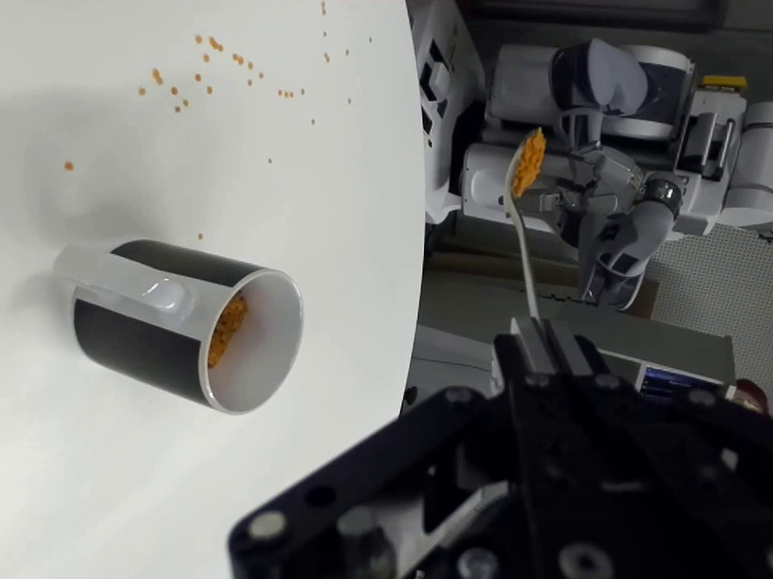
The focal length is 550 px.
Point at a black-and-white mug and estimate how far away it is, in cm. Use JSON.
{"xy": [157, 287], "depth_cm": 27.1}
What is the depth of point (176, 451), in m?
0.424
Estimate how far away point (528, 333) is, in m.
0.154
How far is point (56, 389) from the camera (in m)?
0.319
